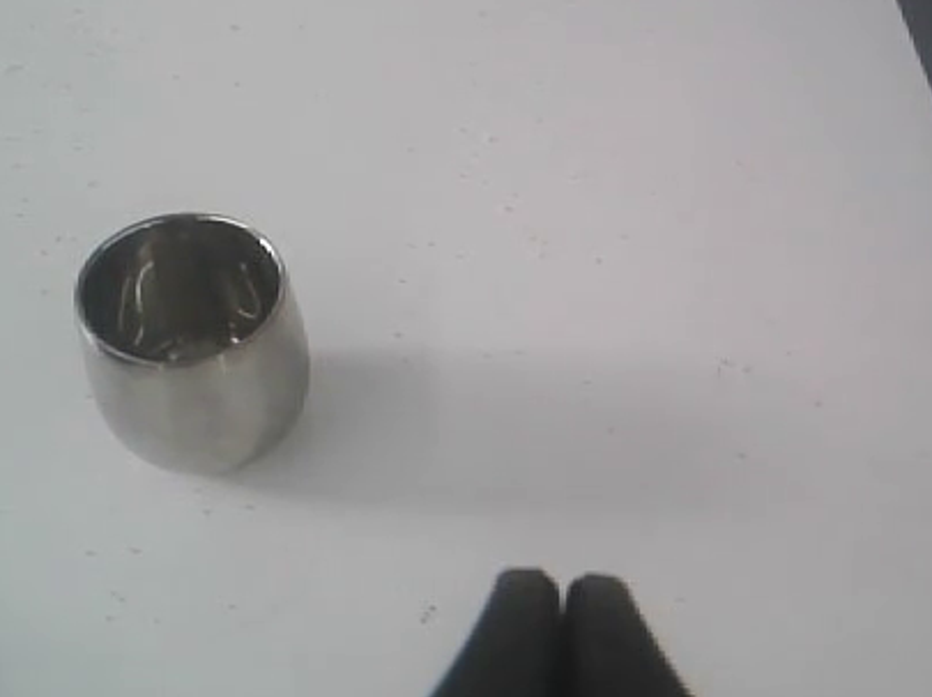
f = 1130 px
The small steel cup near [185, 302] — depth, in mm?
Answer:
That's 416 mm.
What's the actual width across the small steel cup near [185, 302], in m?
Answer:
Somewhere near 0.07 m.
